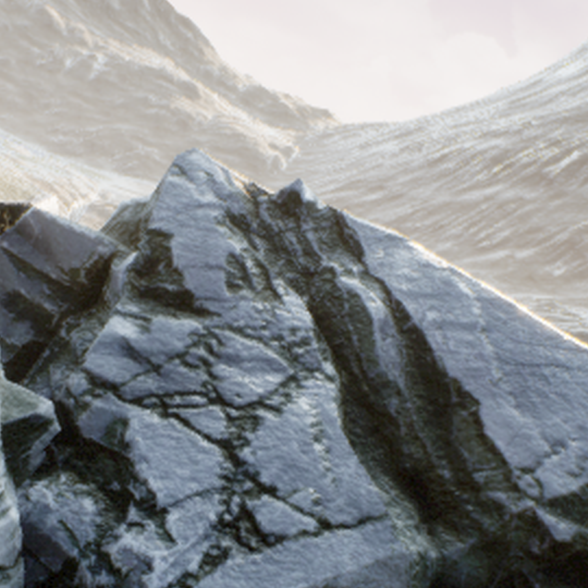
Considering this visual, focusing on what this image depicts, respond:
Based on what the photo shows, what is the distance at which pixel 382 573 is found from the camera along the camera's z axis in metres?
9.35

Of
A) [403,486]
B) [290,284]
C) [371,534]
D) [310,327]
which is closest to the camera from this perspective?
[371,534]

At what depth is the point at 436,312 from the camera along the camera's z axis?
1370cm

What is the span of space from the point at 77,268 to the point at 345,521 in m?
8.64

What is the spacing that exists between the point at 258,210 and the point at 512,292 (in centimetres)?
5612

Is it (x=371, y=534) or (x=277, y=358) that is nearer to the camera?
(x=371, y=534)

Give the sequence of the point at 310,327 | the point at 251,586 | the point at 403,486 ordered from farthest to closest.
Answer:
the point at 310,327
the point at 403,486
the point at 251,586

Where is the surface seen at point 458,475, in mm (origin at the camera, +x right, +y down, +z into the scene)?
(2688, 3082, 11542)

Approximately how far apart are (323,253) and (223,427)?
5.69 meters

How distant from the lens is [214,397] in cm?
1102

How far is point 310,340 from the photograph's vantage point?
1261 cm

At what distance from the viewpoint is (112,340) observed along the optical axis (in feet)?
38.3

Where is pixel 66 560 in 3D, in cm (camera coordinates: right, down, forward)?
(-314, 369, 891)

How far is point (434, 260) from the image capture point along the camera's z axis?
589 inches

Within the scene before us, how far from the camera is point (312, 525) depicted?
9.36 meters

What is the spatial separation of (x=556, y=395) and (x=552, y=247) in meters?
66.9

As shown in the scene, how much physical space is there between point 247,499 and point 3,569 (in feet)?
11.2

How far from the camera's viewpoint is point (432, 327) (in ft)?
43.8

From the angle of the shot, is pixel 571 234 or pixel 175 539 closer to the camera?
pixel 175 539

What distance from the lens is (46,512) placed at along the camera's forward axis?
9.19 m

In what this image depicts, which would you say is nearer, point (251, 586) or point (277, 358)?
point (251, 586)

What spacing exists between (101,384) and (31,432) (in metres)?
1.36
